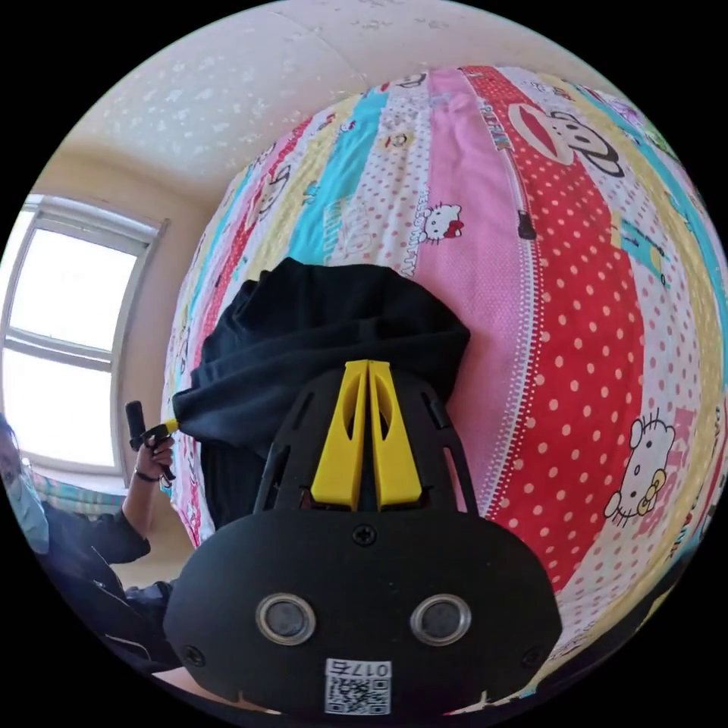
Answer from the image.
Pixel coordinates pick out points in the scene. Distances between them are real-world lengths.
(1) Next, the distance between the point at x=521, y=338 and the point at x=276, y=239.
Solution: 0.382 m
(2) From where this photo was taken, how far away is the point at x=391, y=327?
Solution: 0.156 m
(3) How far is the point at x=521, y=338 from me, looking through this camera?
Solution: 0.124 m
(4) Quick one: depth of the point at x=488, y=478?
Solution: 0.124 m
(5) What depth does the camera see the point at x=305, y=216 at?
Solution: 0.276 m
(6) What's the distance from my viewpoint to the point at x=276, y=239?
Solution: 0.308 m
(7) The point at x=411, y=283 and the point at x=502, y=309: which one is nearer to the camera?
Solution: the point at x=502, y=309
